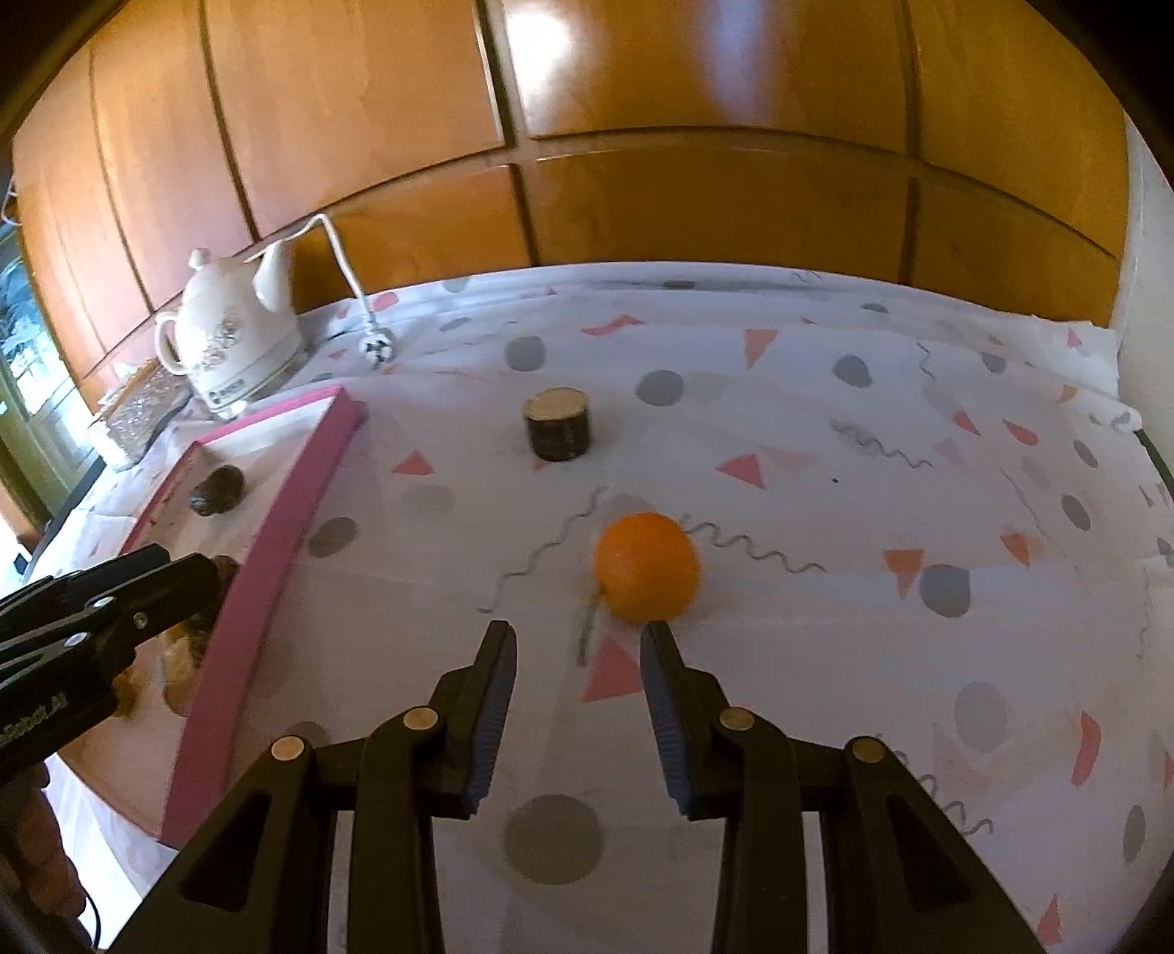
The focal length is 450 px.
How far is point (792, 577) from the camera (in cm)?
16.8
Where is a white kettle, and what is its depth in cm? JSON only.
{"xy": [234, 332], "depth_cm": 32.8}
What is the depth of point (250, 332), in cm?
34.1
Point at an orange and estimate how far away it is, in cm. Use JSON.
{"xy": [646, 561], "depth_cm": 14.8}
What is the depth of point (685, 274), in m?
0.366
